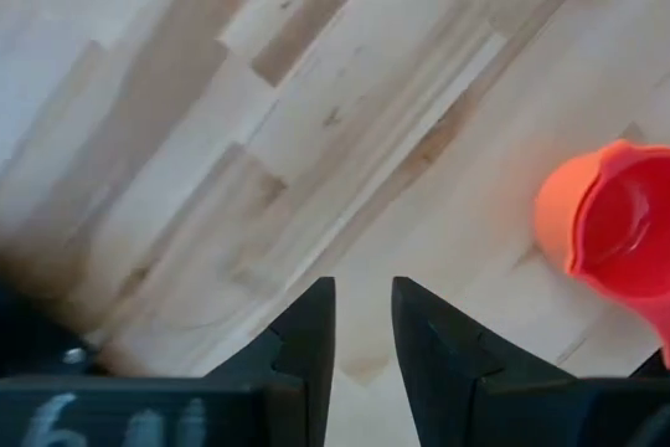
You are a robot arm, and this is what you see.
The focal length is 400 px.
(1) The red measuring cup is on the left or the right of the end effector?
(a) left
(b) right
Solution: b
